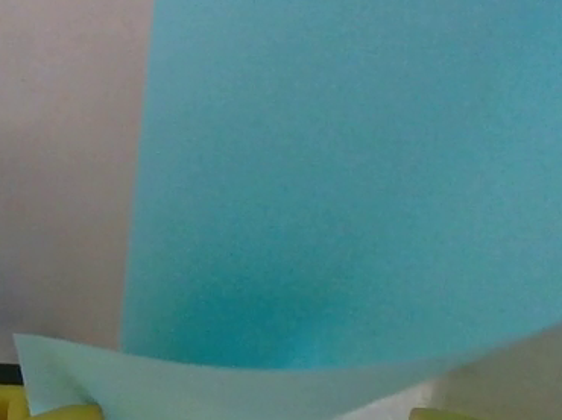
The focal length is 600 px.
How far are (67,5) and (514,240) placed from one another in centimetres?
9.4

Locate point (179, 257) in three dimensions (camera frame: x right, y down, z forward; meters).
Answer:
(-0.020, 0.009, 0.119)

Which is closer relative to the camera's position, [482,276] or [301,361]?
[482,276]

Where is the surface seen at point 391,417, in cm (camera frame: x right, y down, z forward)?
(1.9, 3.5, 10.2)

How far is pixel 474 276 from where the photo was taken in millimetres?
88

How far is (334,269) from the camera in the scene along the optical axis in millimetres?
100

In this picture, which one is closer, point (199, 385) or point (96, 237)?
point (199, 385)

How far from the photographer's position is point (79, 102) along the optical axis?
12.3cm

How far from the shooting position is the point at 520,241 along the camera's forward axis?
0.273ft

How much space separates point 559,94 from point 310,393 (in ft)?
0.200

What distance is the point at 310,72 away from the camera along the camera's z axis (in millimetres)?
93

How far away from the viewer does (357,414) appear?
10.5 centimetres

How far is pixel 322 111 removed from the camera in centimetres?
9.4

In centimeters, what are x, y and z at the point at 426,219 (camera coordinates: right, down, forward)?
(2.1, 0.1, 8.9)

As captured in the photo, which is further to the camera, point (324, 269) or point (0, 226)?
point (0, 226)

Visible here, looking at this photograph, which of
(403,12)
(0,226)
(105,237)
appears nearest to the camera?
(403,12)

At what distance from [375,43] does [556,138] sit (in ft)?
0.091

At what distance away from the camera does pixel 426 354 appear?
9.5 cm

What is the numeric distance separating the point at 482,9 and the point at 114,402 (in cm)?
8.2

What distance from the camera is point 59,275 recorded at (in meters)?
0.142

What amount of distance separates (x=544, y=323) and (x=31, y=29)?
11.3 centimetres

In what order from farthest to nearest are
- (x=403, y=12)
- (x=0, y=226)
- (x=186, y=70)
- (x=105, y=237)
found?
(x=0, y=226)
(x=105, y=237)
(x=186, y=70)
(x=403, y=12)

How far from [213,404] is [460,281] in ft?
0.150
